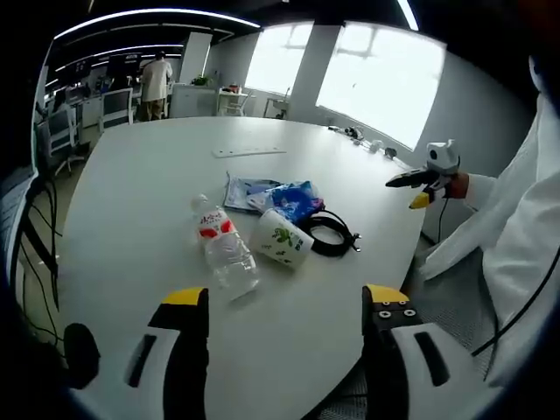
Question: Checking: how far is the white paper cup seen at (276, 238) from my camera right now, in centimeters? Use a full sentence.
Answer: Seen from the camera, the white paper cup seen at (276, 238) lies at a depth of 24.9 cm.

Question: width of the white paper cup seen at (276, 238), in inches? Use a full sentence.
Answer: For the white paper cup seen at (276, 238), the width is 3.2 in.

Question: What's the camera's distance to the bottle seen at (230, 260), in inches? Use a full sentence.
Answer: Seen from the camera, the bottle seen at (230, 260) lies at a depth of 8.3 in.

